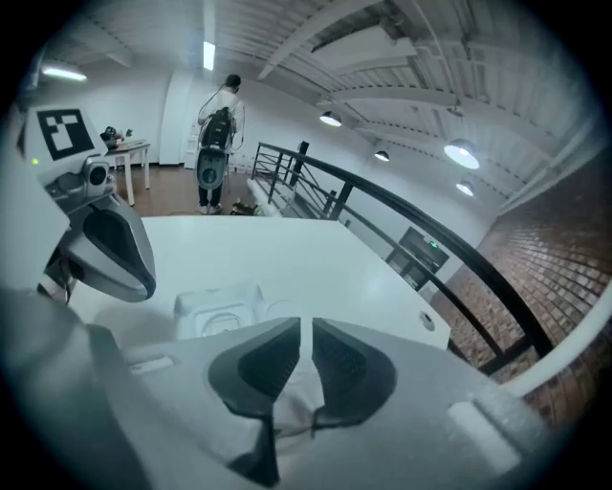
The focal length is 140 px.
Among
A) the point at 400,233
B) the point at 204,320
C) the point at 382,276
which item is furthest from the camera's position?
the point at 400,233

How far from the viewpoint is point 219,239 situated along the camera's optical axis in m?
0.29

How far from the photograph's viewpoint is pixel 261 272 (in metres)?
0.27

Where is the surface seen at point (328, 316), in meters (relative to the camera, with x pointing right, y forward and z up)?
(0.037, 0.238, -0.126)

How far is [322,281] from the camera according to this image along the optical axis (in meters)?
0.31

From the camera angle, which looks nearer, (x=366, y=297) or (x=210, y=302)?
(x=210, y=302)

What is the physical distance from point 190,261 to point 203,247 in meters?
0.05

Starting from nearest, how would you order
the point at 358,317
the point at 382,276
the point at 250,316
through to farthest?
the point at 250,316
the point at 358,317
the point at 382,276

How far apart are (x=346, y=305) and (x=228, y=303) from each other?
0.21 meters

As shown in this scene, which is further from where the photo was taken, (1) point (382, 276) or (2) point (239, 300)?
(1) point (382, 276)

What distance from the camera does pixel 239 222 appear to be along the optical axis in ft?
1.23

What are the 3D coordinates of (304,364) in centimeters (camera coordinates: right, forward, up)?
(-0.4, 15.9, -15.7)

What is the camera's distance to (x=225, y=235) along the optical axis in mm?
311

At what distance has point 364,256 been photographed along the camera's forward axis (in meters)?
0.47

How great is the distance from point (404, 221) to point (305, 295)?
6323 mm

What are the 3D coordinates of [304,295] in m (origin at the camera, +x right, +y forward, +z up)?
(-0.006, 0.260, -0.094)

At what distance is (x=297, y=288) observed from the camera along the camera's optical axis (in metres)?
0.27

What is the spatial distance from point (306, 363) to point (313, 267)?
0.20m

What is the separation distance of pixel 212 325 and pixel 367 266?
0.41m

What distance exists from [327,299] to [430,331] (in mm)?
299

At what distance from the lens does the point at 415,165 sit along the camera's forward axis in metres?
4.36

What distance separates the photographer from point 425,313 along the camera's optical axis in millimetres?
324

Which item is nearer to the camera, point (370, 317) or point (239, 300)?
point (239, 300)
